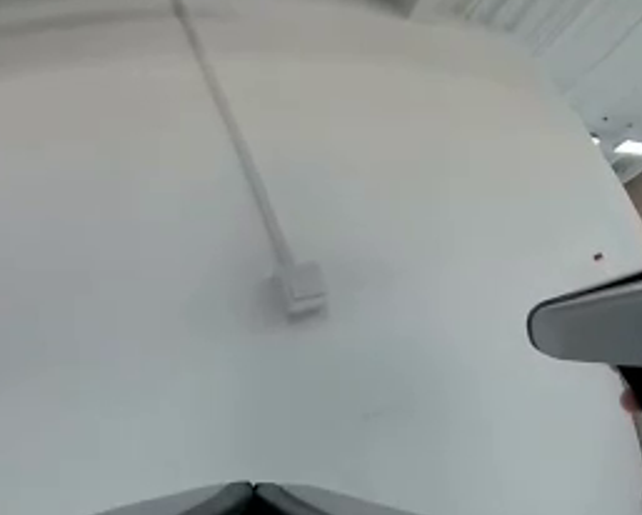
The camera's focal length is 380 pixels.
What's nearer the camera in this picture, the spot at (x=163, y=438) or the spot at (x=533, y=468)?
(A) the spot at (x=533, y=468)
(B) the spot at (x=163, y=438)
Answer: (B)
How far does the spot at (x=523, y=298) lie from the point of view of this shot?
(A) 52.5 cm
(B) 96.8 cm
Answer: (B)
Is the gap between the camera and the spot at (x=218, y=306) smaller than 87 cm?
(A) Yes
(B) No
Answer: (A)
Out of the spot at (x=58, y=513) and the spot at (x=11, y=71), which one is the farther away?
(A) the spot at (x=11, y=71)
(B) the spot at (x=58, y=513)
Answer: (A)
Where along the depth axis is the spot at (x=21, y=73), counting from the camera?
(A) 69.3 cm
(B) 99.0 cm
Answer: (A)
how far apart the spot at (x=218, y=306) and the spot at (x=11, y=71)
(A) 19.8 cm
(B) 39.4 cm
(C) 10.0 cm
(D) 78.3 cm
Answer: (D)
